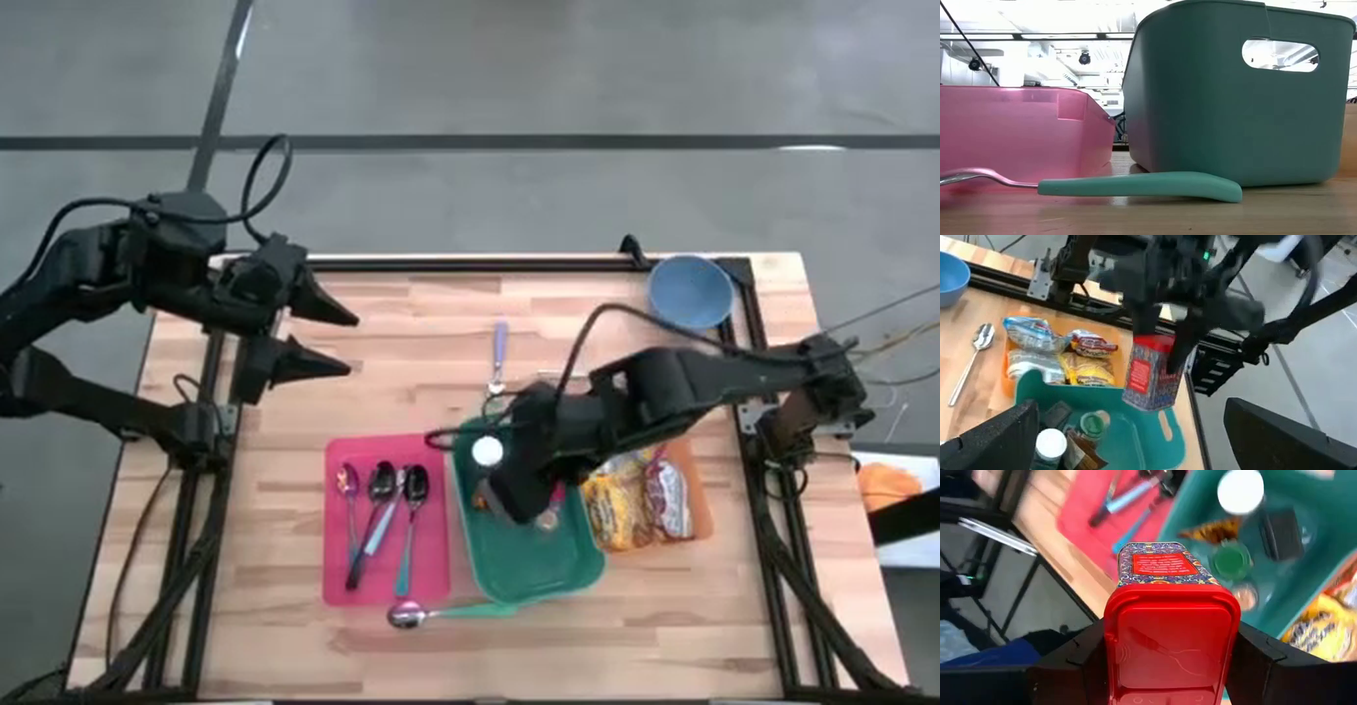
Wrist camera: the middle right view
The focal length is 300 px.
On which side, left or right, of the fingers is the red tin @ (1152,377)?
right

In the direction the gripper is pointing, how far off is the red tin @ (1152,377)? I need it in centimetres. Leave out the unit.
21.4

